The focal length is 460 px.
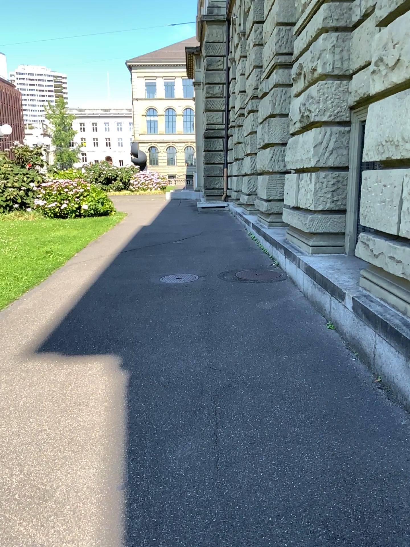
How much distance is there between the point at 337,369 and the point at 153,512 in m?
1.80

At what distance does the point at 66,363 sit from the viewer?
12.0ft

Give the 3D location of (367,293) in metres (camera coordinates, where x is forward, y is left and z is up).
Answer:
(3.62, -1.30, -0.20)

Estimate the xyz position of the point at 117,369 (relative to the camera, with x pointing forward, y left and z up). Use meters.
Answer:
(3.51, 0.67, -0.79)

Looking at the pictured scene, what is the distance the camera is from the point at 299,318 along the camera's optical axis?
445 centimetres

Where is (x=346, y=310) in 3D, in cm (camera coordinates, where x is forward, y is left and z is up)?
(392, -122, -36)

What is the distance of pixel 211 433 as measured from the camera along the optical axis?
2615mm

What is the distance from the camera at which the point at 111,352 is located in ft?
12.6

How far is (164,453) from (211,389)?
757mm

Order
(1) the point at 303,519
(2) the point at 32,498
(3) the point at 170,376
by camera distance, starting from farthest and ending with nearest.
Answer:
(3) the point at 170,376 → (2) the point at 32,498 → (1) the point at 303,519

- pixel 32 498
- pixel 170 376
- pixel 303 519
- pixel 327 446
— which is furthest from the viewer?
pixel 170 376

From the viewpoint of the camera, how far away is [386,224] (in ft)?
10.9

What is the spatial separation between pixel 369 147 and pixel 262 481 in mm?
2497

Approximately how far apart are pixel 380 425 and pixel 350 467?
0.46m

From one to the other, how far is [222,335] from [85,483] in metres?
2.08

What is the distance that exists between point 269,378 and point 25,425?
1.63 meters

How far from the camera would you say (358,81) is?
4699 mm

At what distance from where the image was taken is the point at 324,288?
4750 millimetres

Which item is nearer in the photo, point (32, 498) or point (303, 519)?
point (303, 519)

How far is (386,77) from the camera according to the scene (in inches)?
127

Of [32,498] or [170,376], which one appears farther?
[170,376]

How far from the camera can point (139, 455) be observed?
245 centimetres
